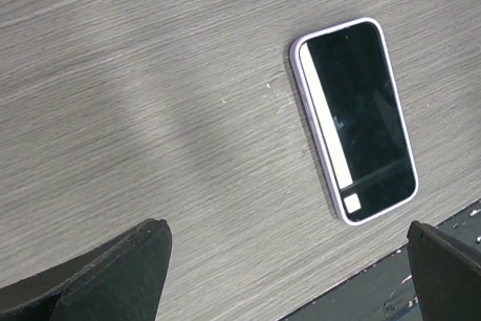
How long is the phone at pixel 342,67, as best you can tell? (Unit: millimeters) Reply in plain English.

I'd put the phone at pixel 342,67 at 150 mm.

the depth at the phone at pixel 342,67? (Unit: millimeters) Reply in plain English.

The phone at pixel 342,67 sits about 304 mm away.

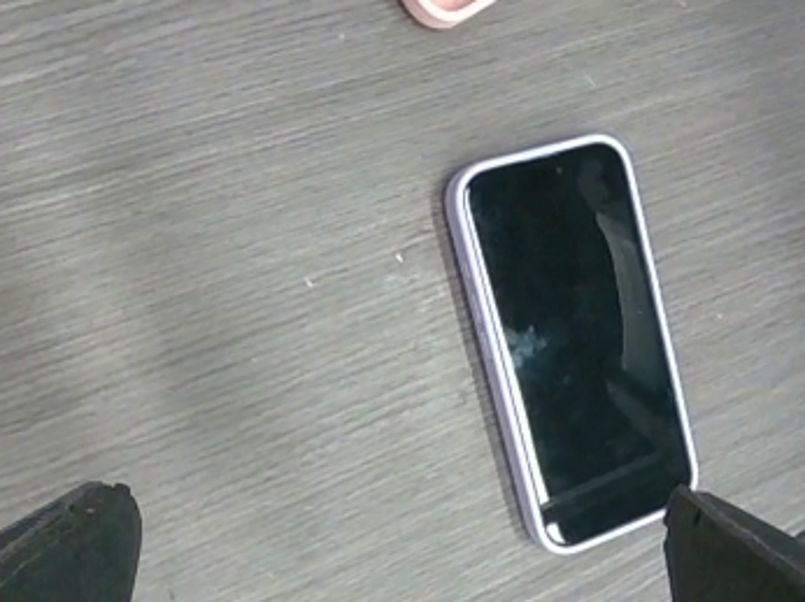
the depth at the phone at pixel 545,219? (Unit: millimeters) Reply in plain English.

The phone at pixel 545,219 sits about 336 mm away.

